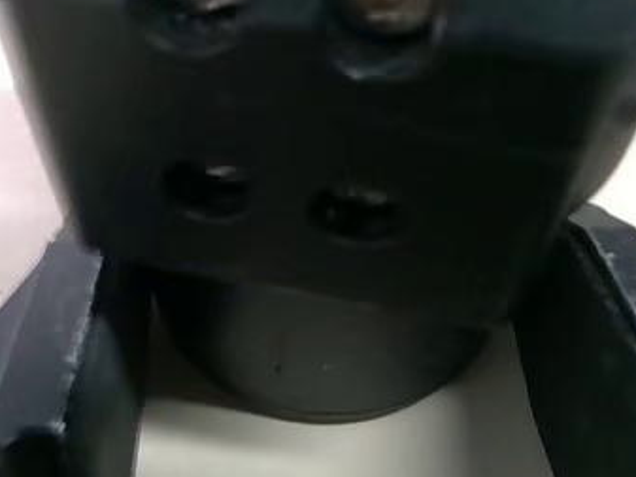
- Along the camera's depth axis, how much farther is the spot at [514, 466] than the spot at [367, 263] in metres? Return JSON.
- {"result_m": 0.032}
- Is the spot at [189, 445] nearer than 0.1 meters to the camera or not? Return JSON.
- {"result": true}
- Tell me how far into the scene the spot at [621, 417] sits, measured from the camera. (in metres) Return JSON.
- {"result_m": 0.066}
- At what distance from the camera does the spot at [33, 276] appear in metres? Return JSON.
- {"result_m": 0.067}
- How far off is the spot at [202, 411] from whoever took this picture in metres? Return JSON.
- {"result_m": 0.086}
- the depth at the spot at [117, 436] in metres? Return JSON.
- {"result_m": 0.069}
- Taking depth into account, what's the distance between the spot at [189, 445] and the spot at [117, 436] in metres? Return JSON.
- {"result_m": 0.016}
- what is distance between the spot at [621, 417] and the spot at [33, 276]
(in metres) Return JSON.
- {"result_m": 0.053}
